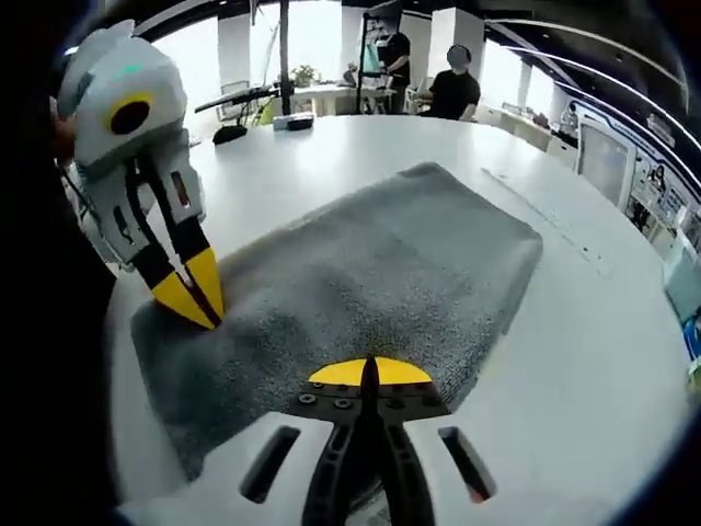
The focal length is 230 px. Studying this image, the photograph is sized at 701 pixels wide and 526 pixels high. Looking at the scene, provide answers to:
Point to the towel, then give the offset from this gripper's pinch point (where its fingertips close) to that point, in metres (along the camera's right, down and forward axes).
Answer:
(372,263), offset (-0.004, -0.048, 0.043)

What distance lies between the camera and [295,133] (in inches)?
18.24

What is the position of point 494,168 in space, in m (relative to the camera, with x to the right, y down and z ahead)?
(0.257, -0.168, 0.380)

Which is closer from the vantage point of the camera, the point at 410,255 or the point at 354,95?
the point at 410,255

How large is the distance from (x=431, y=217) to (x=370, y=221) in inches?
2.33

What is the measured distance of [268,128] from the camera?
1.670 feet

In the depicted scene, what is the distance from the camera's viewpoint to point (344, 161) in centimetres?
33.4

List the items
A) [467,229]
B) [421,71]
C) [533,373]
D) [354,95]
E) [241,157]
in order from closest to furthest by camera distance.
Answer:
1. [533,373]
2. [467,229]
3. [241,157]
4. [354,95]
5. [421,71]

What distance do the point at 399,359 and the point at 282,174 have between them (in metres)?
0.279

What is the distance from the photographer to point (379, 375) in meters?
0.089

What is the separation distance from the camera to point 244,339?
0.123m

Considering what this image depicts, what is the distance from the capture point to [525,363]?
0.120 meters

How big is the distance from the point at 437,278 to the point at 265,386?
134mm

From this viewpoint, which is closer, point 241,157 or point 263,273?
point 263,273

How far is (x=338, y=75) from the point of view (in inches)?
125.13

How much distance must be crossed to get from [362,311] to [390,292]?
0.079ft

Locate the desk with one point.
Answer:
(570, 362)

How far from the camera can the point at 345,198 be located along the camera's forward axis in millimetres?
223

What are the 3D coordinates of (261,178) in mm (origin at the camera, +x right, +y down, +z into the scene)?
(-144, -106, 291)
